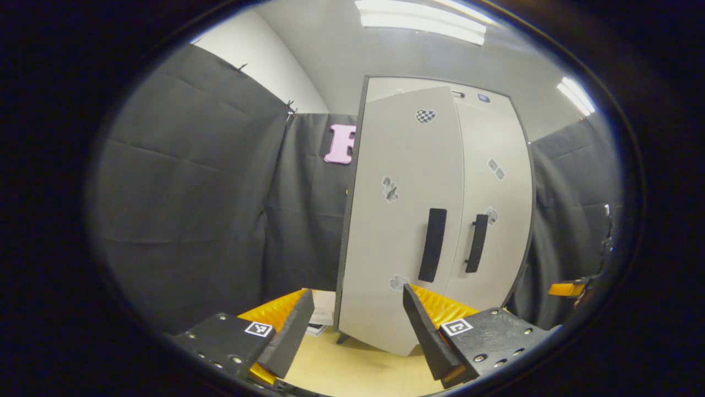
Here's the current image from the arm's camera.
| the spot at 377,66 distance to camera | 159.7 centimeters |
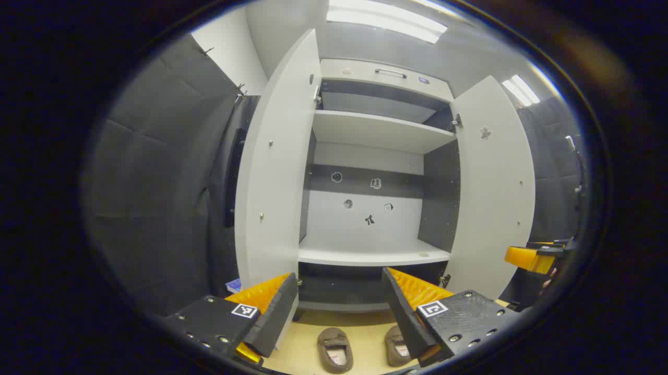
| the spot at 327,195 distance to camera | 66.8 centimeters |
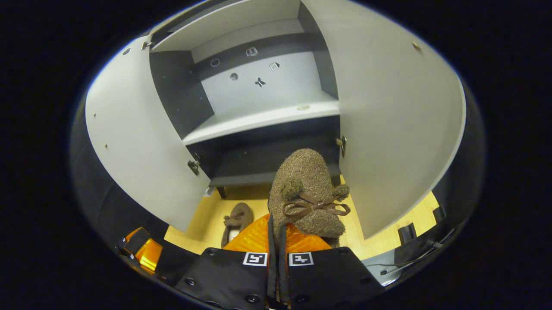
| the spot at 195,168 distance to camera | 40.3 centimeters |
